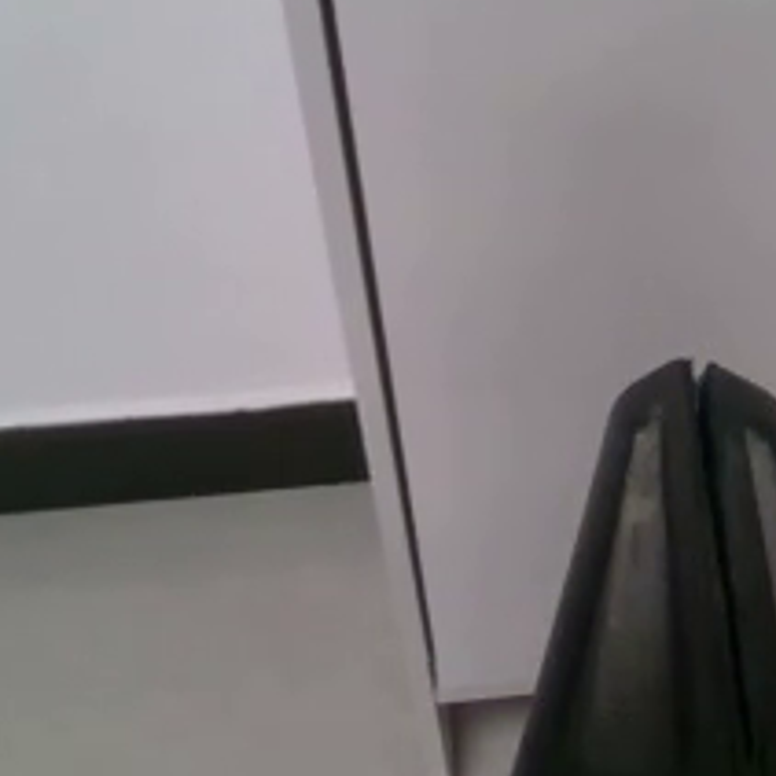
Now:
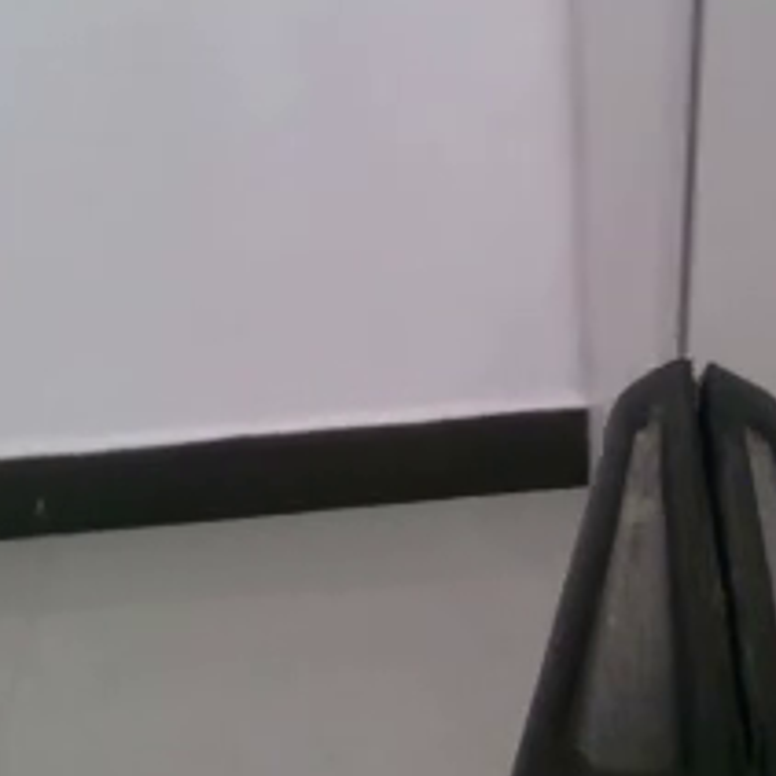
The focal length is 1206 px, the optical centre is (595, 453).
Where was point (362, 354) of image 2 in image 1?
[134, 339]
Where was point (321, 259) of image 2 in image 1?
[69, 235]
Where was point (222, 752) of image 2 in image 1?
out of view
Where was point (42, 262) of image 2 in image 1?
out of view
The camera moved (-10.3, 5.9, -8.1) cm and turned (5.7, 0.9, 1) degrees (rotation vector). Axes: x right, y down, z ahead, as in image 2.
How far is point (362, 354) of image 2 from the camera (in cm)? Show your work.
In image 1: (134, 339)
Lens distortion: small
Corrected for the turn = (134, 339) rotated by (-5.7, -0.9, -1) degrees = (113, 467)
Shift in x = 113 - 362 = -249 px
Pixels from centre = 113 - 595 = -482 px
Depth = (focal length × move right - pixels from centre × move ahead) / shift = (1206 × (-10.3) - (-482) × (-8.1)) / (-249) = (-12421.8 - 3904.2) / (-249) = -16326 / (-249) = 65.6 cm
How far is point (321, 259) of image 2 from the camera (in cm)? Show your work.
In image 1: (69, 235)
Lens distortion: small
Corrected for the turn = (69, 235) rotated by (-5.7, -0.9, -1) degrees = (50, 365)
Shift in x = 50 - 321 = -271 px
Pixels from centre = 50 - 595 = -545 px
Depth = (focal length × move right - pixels from centre × move ahead) / shift = (1206 × (-10.3) - (-545) × (-8.1)) / (-271) = (-12421.8 - 4414.5) / (-271) = -16836.3 / (-271) = 62.1 cm
